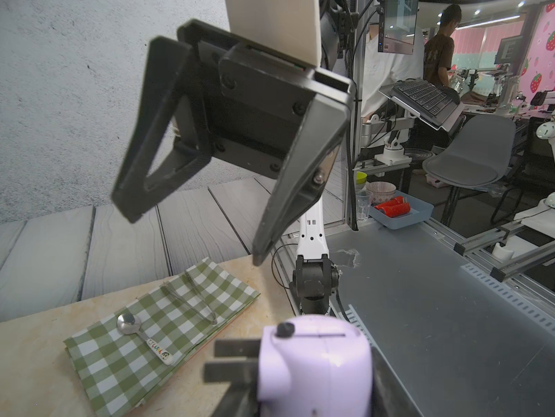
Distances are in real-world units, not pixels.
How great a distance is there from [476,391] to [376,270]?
0.292 metres

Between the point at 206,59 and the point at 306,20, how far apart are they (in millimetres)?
59

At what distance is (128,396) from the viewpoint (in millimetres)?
404

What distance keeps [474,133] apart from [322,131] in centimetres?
167.4

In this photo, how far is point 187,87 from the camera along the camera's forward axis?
12.5 cm

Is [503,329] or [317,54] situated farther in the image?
[503,329]

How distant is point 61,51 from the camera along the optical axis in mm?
497

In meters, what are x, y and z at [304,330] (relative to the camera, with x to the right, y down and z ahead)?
(0.010, 0.040, 0.078)

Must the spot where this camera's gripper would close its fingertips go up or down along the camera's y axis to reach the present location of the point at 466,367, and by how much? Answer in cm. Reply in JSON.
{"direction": "down", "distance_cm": 20.9}

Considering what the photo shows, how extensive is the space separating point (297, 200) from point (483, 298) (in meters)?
0.598

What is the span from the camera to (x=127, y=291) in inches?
24.94

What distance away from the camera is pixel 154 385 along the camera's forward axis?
412mm

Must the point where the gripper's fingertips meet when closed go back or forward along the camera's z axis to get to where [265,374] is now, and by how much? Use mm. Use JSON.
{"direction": "back", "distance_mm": 24}

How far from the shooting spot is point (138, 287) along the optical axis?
2.103ft

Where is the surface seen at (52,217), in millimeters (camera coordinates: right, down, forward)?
(-505, 20, 602)

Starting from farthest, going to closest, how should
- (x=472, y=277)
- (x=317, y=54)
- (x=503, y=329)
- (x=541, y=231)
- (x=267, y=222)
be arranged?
(x=541, y=231) > (x=472, y=277) > (x=503, y=329) > (x=317, y=54) > (x=267, y=222)

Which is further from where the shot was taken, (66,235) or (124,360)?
(66,235)

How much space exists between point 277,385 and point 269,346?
0.010m

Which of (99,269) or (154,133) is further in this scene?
(99,269)

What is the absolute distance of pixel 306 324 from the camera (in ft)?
0.270

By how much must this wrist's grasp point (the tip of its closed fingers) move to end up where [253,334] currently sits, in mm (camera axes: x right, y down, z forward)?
(-58, 190, 388)

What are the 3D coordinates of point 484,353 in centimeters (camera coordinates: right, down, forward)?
(38.5, 25.3, 37.3)

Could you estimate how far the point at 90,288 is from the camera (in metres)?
0.677

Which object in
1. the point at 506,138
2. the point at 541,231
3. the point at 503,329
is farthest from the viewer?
the point at 506,138

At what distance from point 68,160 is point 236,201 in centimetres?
36.3

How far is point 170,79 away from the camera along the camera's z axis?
0.114 meters

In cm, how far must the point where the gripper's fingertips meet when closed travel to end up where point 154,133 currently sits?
10.8
